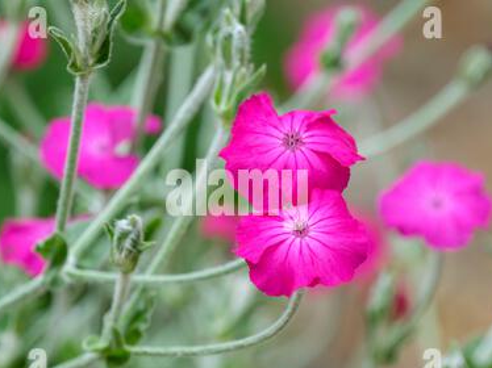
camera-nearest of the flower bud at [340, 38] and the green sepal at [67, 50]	green sepal
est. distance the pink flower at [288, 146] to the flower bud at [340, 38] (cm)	13
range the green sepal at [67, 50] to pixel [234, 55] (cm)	4
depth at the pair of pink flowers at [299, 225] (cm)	31
